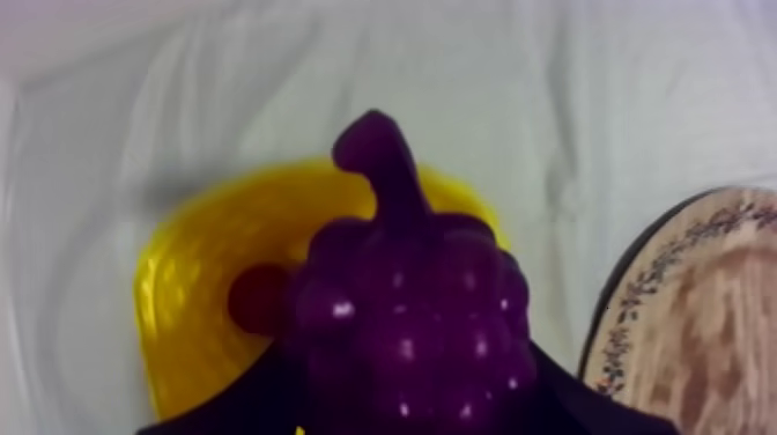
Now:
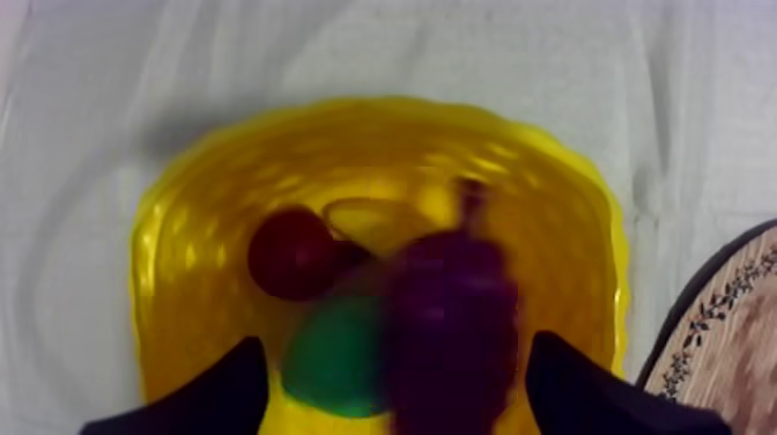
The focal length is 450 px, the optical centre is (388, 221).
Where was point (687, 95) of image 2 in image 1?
[589, 101]
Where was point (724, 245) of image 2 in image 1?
[647, 227]
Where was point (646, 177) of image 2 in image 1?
[558, 180]
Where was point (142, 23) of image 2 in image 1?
[119, 109]
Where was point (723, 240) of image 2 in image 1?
[644, 222]
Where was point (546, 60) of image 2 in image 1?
[454, 96]
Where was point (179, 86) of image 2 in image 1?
[157, 160]
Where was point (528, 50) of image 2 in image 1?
[439, 90]
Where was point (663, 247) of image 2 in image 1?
[584, 238]
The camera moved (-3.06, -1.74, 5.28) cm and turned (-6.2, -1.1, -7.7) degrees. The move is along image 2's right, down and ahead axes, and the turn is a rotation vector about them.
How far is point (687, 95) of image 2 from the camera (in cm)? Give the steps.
Same point in image 1: (589, 101)
Lens distortion: too large to triangulate
Depth by eye ≈ 24.9 cm
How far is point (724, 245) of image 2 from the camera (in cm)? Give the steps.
Same point in image 1: (647, 227)
Lens distortion: too large to triangulate
Depth by eye ≈ 24.0 cm
